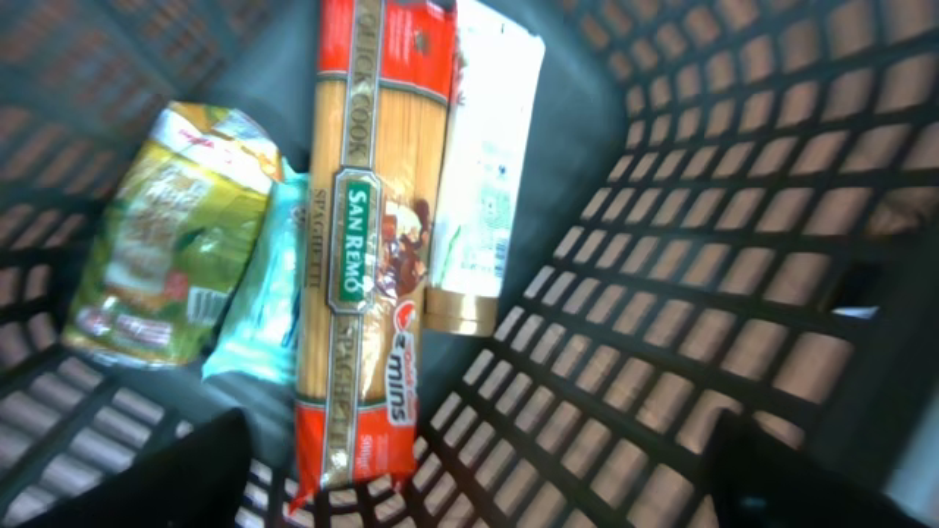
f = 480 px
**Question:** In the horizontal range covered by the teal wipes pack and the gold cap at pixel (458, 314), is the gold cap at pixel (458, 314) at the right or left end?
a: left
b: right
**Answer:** b

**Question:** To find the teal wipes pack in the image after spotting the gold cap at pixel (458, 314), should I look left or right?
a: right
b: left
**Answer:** b

